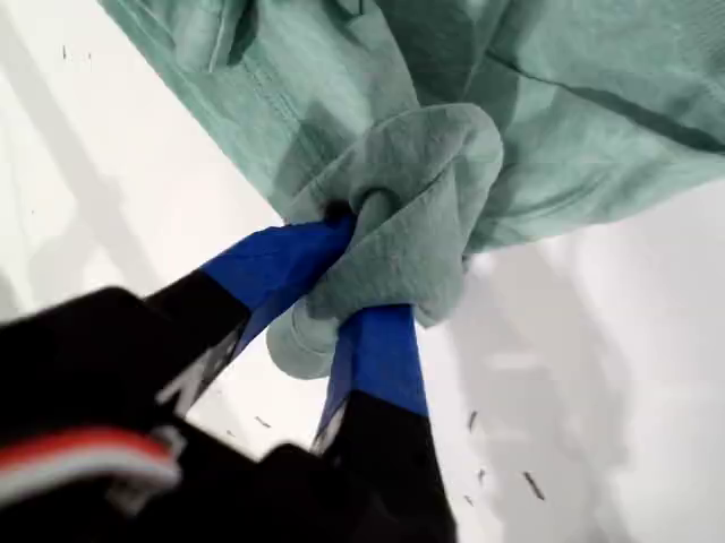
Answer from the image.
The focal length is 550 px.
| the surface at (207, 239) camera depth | 29.8 centimeters |
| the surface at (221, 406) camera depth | 36.1 centimeters |
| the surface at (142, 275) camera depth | 33.3 centimeters |
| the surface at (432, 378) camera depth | 28.4 centimeters |
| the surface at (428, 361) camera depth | 27.9 centimeters |
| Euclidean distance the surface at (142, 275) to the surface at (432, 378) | 18.1 centimeters |
